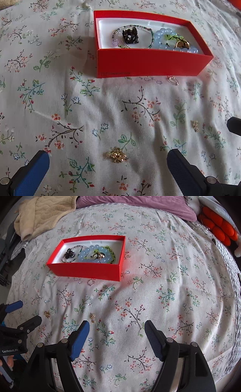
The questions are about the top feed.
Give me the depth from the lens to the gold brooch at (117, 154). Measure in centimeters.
About 15.3 centimeters.
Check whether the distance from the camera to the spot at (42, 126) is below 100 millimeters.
Nope.
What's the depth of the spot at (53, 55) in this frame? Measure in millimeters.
About 197 millimeters.
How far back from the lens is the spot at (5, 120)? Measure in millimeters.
About 145 millimeters.
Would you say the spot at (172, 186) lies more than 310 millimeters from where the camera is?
Nope.
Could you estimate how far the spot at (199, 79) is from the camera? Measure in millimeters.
About 220 millimeters.
